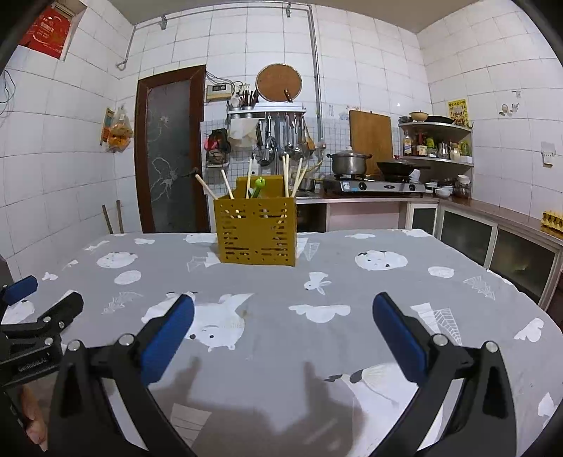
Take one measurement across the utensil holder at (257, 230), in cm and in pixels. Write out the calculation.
Actual size: about 15.3 cm
Edge pixels: (215, 221), (296, 220)
Apparent size = sqrt((296 - 215)^2 + (221 - 220)^2) = 81 px
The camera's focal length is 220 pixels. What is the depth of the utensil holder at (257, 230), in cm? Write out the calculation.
Distance from the camera = focal length * actual size / apparent size = 220 * 15.3 / 81 = 41.6 cm
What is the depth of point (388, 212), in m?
1.309
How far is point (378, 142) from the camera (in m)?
1.660
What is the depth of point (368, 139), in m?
1.644
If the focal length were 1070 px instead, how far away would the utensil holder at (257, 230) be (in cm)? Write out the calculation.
Distance from the camera = focal length * actual size / apparent size = 1070 * 15.3 / 81 = 202.1 cm
